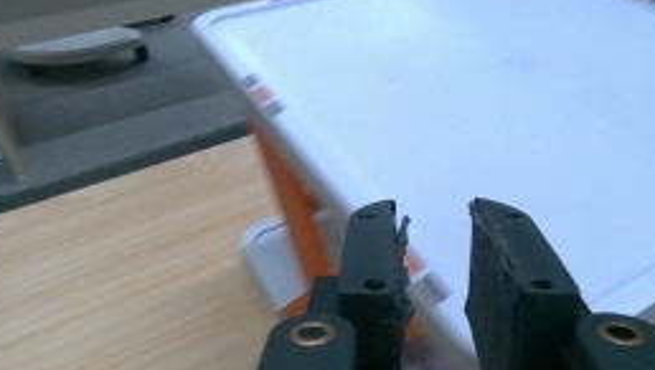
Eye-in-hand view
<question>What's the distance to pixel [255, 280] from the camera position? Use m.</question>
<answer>0.38</answer>
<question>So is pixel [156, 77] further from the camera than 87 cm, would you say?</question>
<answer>yes</answer>
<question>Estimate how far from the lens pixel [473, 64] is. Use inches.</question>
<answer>10</answer>
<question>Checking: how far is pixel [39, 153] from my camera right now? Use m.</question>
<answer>1.52</answer>
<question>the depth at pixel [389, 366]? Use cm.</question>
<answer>8</answer>
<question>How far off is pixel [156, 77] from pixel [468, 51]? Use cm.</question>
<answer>174</answer>
